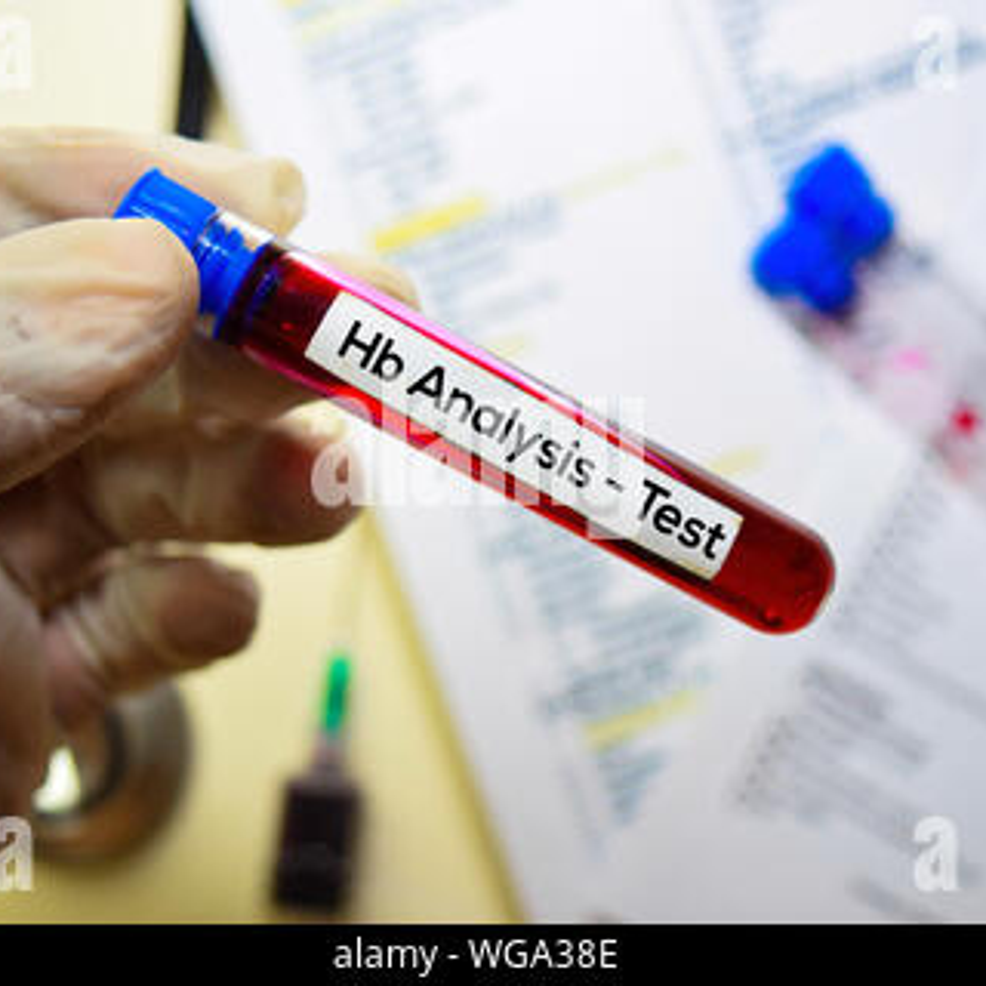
the white label on tube camera depth = 18.8 centimetres
